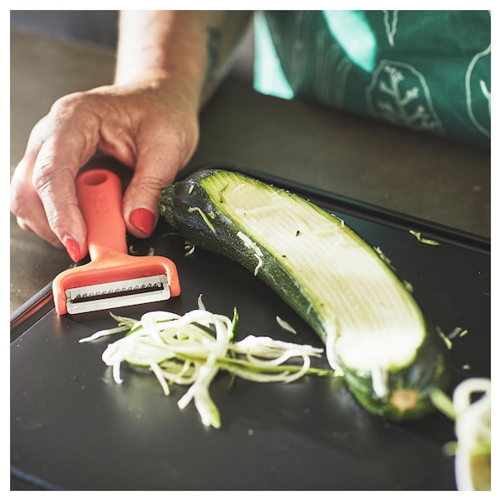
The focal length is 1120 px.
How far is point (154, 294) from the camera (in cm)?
62.3
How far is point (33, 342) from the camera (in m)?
0.600
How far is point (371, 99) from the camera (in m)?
0.819
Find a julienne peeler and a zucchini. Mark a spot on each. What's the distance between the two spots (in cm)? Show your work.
Julienne peeler: at (111, 257), depth ≈ 63.7 cm
Zucchini: at (320, 285), depth ≈ 59.3 cm
Offset across the image ≈ 11.7 cm
Depth offset = 63.7 - 59.3 = 4.4 cm
Straight-line distance = sqrt(offset across the image^2 + depth offset^2) = sqrt(11.7^2 + 4.4^2) = 12.5 cm
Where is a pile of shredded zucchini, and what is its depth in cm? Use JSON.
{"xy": [203, 353], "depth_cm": 58.0}
